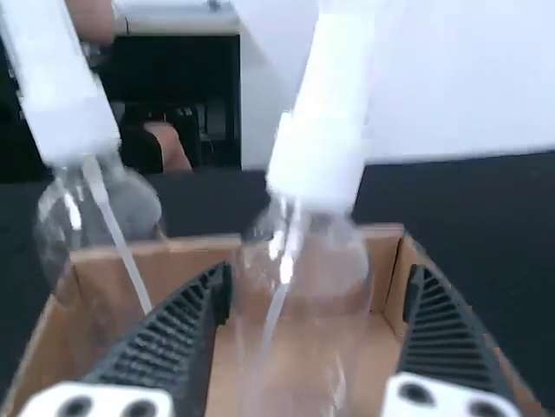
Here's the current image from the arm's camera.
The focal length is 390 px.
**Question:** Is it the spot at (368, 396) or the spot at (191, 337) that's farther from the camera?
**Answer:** The spot at (368, 396).

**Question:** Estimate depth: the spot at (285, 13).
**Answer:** 1406mm.

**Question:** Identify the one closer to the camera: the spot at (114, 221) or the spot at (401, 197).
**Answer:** The spot at (114, 221).

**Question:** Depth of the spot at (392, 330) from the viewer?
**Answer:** 217mm.

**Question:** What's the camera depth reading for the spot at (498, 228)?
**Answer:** 286mm.

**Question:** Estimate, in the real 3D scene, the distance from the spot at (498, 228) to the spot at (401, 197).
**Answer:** 72mm.

